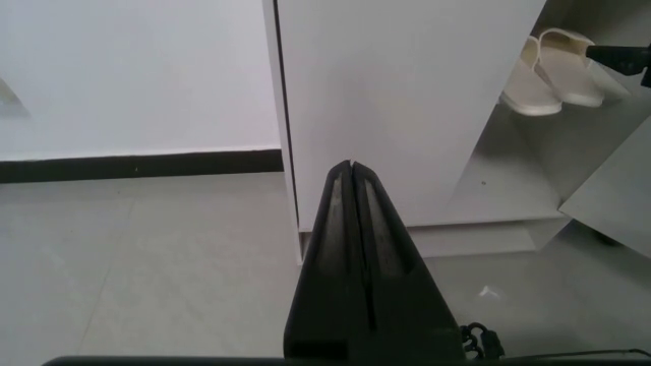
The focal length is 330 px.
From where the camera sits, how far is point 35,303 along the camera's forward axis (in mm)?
560

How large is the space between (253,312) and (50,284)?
1.211 feet

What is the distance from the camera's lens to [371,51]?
286mm

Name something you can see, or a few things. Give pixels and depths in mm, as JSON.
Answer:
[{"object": "grey tiled floor", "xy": [153, 263], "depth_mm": 599}]

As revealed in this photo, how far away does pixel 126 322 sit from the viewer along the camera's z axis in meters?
0.541

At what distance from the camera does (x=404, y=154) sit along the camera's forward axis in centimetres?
38.5

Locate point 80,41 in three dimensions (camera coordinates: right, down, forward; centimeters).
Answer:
(-37.2, -22.2, 50.3)

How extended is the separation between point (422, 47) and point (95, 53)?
51.0cm

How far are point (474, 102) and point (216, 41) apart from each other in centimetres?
39.3

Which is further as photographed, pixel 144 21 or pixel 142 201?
pixel 142 201

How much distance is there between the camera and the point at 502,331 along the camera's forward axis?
1.773ft

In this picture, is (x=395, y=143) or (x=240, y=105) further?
(x=240, y=105)

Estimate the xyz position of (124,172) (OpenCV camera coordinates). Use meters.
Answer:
(-0.414, -0.028, 0.686)

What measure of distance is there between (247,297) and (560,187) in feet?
1.796

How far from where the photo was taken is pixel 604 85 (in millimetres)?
412

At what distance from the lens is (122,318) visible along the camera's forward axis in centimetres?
54.5

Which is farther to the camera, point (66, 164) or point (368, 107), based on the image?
point (66, 164)

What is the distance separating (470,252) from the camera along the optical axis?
61.4 cm
